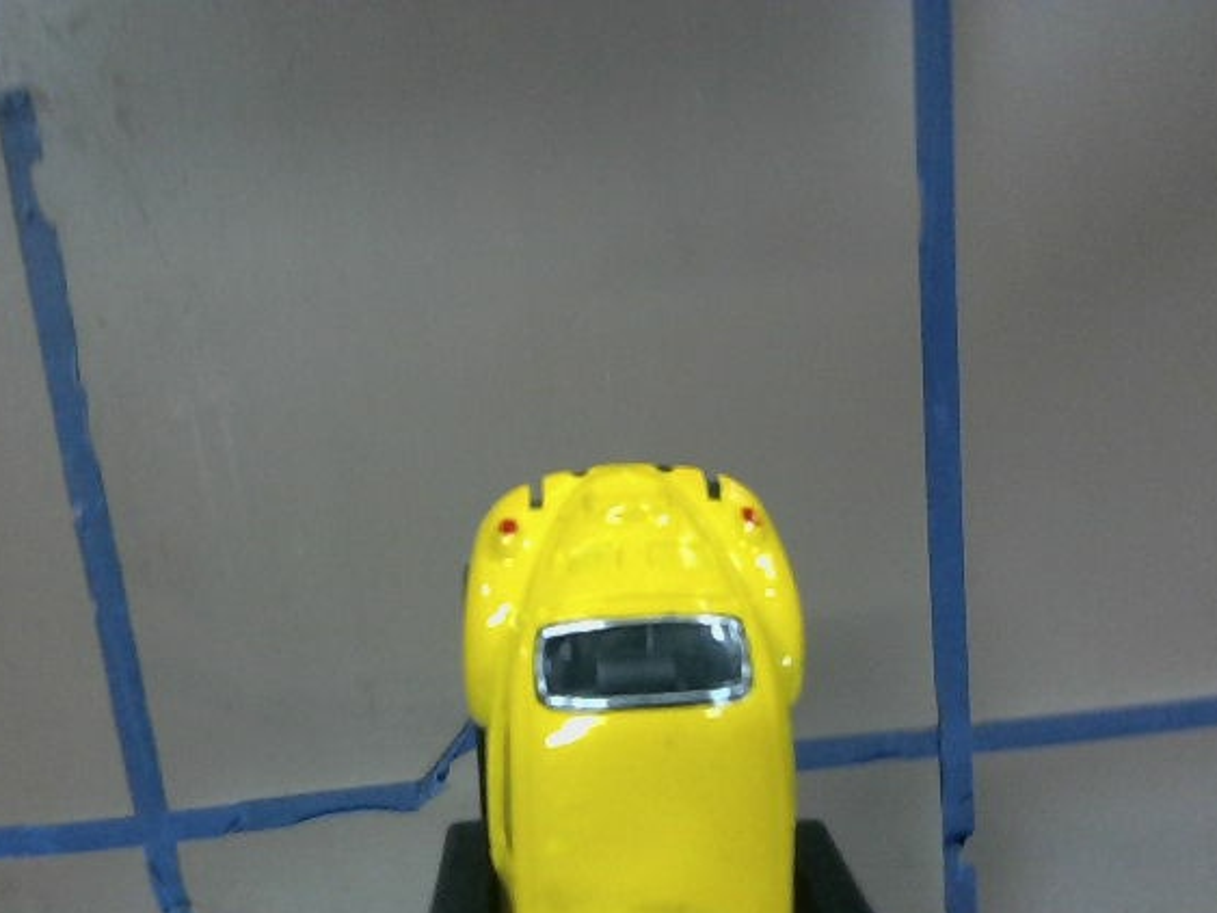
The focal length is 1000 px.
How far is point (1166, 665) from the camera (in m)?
0.29
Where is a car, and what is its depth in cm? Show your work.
Location: (632, 637)
Edges: (486, 748), (793, 751)
Apparent size = √((793 - 486)² + (751 - 748)²) = 307 px
True size ≈ 4.2 cm
Depth = focal length · true size / apparent size = 1000 · 4.2 / 307 = 13.7 cm
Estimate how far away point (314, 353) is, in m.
0.27
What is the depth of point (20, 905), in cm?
30.1
